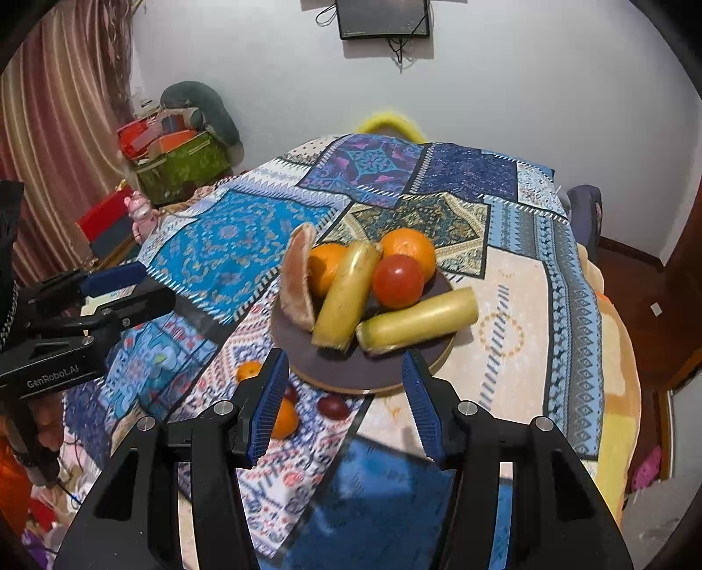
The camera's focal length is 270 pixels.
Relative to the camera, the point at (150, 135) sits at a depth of 41.3 in.
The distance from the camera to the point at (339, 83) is 40.5 in.
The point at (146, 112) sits 45.9 in from the camera.
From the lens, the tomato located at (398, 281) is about 9.0 in away.
